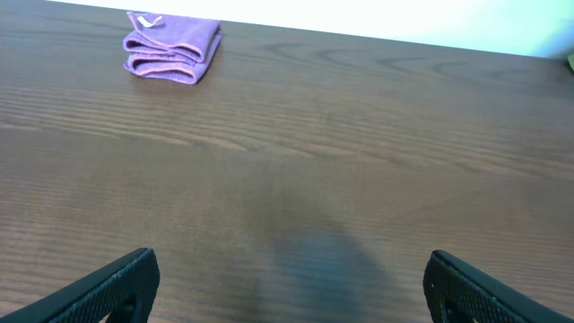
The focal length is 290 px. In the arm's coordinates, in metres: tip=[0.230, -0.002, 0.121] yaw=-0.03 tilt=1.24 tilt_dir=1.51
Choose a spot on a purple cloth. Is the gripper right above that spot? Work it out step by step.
Purple cloth: pixel (172, 48)
Where the gripper would land: below the image
Offset right in the image ≈ -0.147 m
Offset up in the image ≈ 0.328 m
Image right, in the arm's axes = (cos(yaw), sin(yaw)) = (cos(-0.03), sin(-0.03)) = (1.000, -0.030)
Image up, in the arm's axes = (-sin(yaw), cos(yaw)) = (0.030, 1.000)
Move = offset right × image right + offset up × image up = -0.147 × (1.000, -0.030) + 0.328 × (0.030, 1.000) = (-0.137, 0.332) m
Goal = tip + move = (0.230, -0.002) + (-0.137, 0.332) = (0.093, 0.330) m
Distance to move = √((-0.137)² + 0.332²) = 0.359 m
Lined up (within 0.02 m)? 0.359 ≥ 0.02, so no
